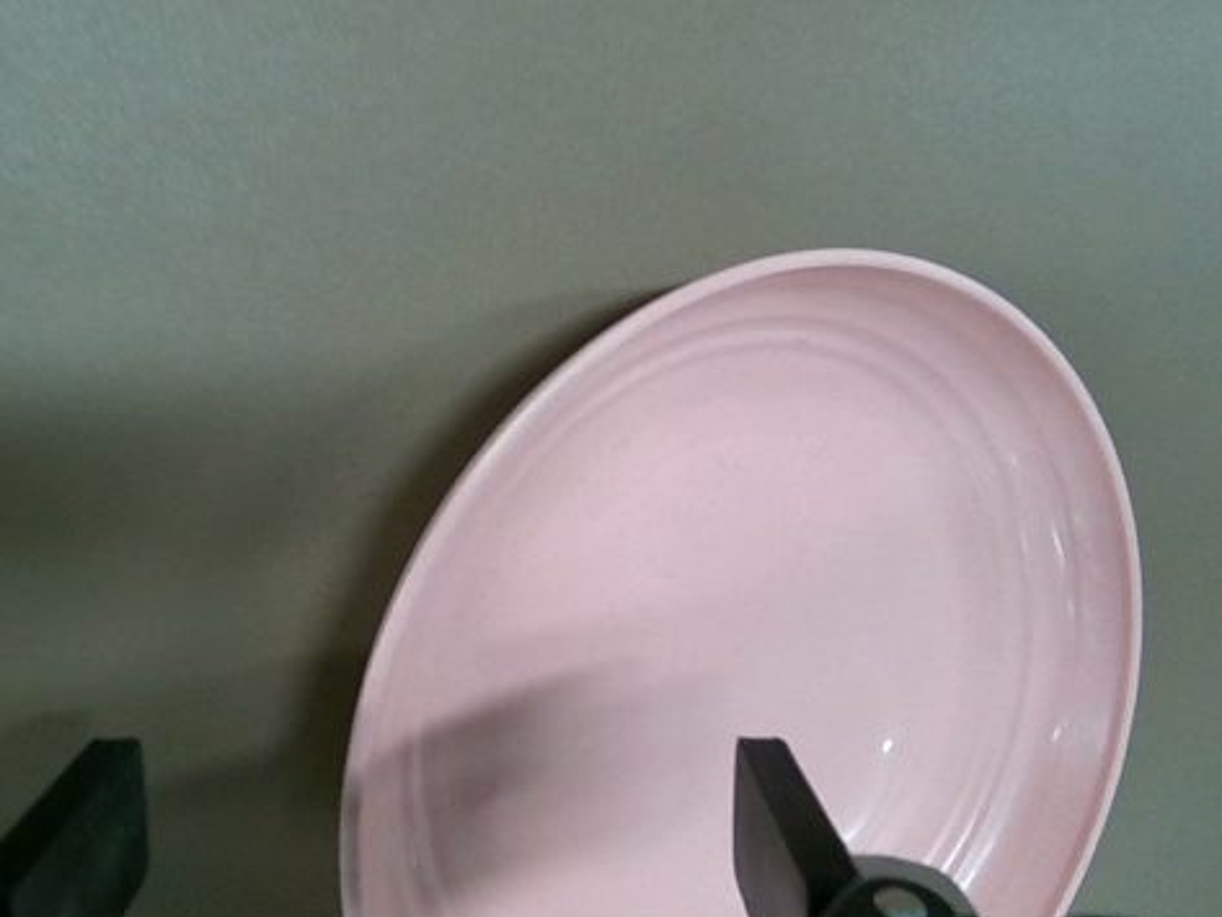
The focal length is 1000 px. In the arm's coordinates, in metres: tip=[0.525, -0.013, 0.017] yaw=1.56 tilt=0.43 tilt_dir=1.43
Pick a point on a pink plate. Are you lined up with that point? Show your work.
Pink plate: pixel (809, 507)
Spot straight below the gripper: (408, 720)
Gap right in the picture ≈ 0.100 m
Gap up in the picture ≈ 0.024 m
Picture right, in the arm's axes = (cos(yaw), sin(yaw)) = (cos(1.56), sin(1.56)) = (0.011, 1.000)
Picture up, in the arm's axes = (-sin(yaw), cos(yaw)) = (-1.000, 0.011)
Move = gap right * picture right + gap up * picture up = 0.100 * (0.011, 1.000) + 0.024 * (-1.000, 0.011) = (-0.023, 0.100) m
Goal = tip + move = (0.525, -0.013) + (-0.023, 0.100) = (0.502, 0.087) m
Length of the move = sqrt((-0.023)^2 + 0.100^2) = 0.103 m
Lined up (within 0.02 m)? 0.103 >= 0.02, so no
